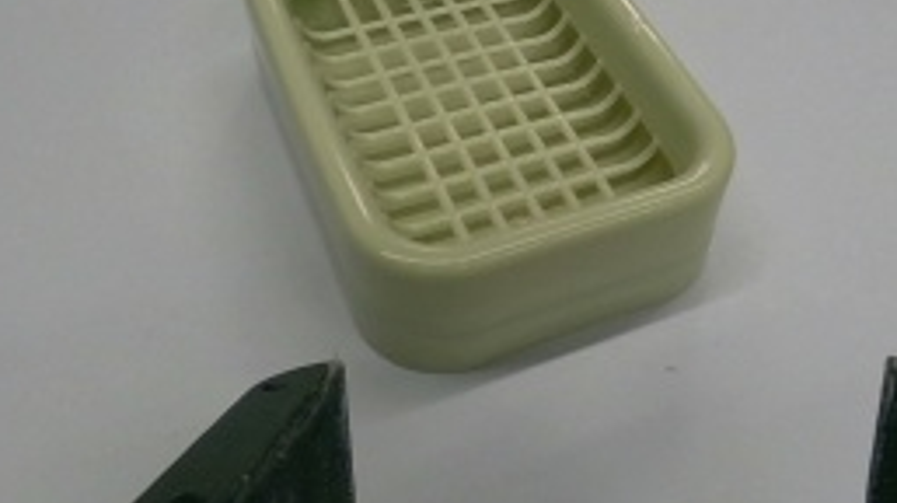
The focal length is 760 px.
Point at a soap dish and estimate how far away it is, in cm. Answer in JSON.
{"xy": [479, 137], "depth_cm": 17.4}
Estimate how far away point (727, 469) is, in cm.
15.4
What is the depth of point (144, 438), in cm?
15.0
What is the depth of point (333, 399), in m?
0.09
